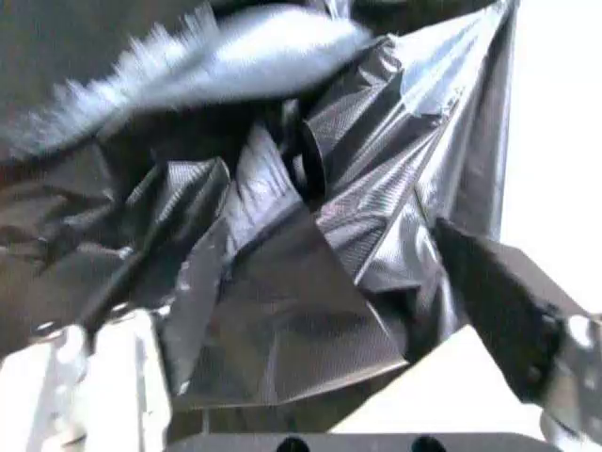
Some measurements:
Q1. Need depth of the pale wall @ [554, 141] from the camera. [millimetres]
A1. 232

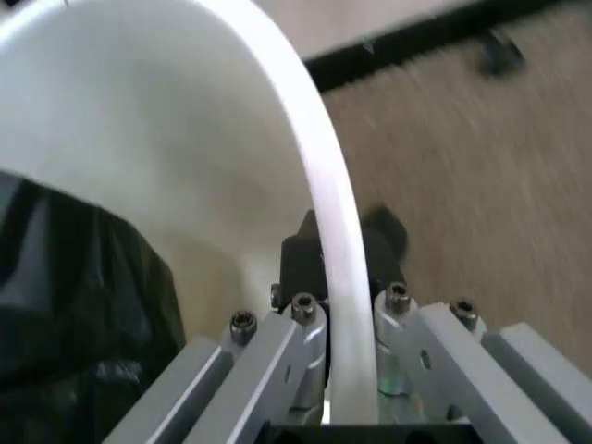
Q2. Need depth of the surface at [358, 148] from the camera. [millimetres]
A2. 422

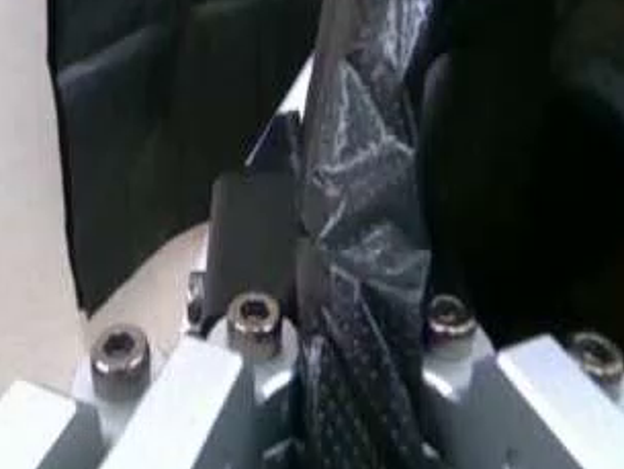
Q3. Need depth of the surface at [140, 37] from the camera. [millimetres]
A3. 347

